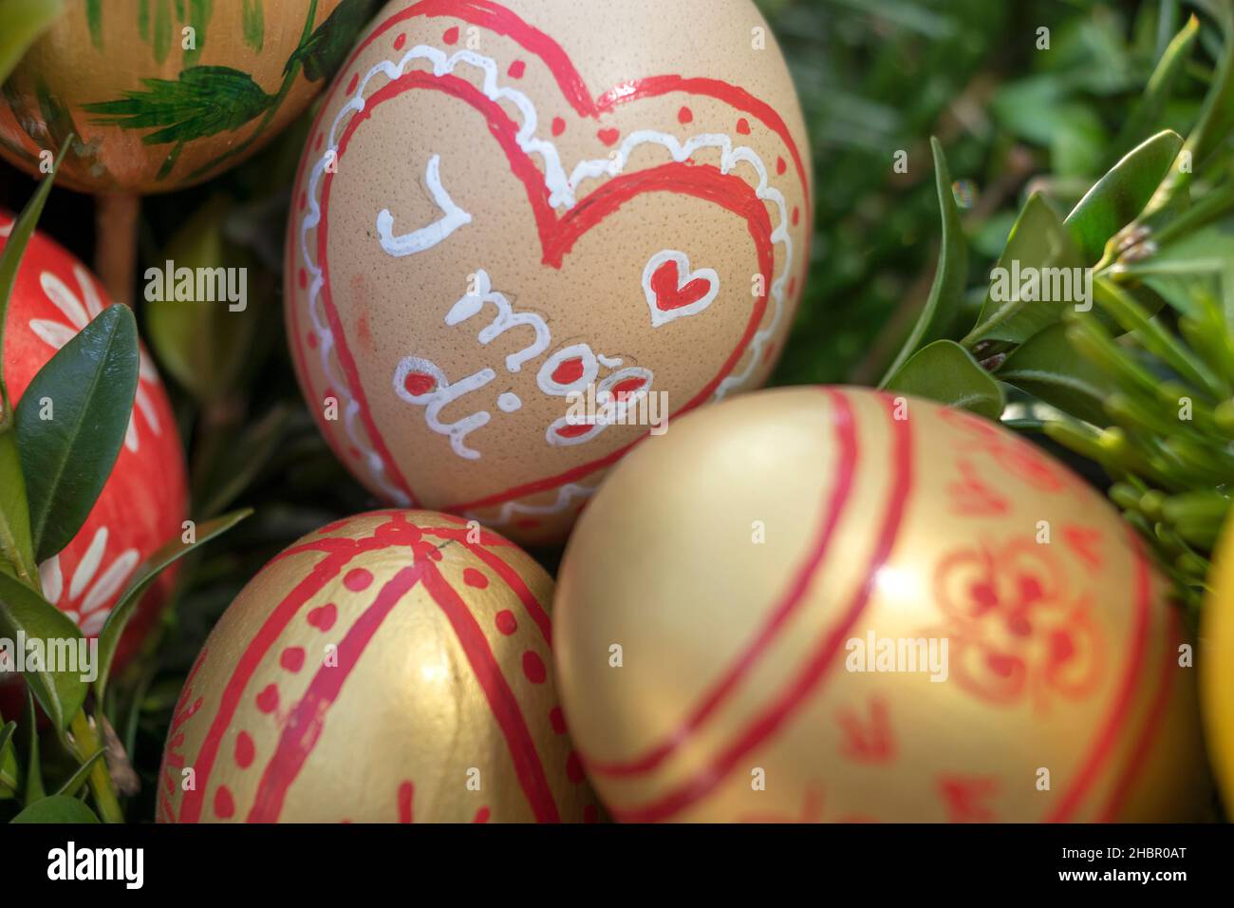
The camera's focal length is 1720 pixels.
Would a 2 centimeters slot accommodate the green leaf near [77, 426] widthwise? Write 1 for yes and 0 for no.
1

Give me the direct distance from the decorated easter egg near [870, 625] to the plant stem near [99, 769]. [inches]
Somewhere around 2.9 inches.

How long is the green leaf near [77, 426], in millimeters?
It's about 24 millimeters long.

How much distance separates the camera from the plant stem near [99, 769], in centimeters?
It's 15.6 centimeters away.

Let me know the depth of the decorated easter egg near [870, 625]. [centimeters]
13.0 centimeters or so.

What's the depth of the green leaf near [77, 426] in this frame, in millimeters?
152 millimeters from the camera.

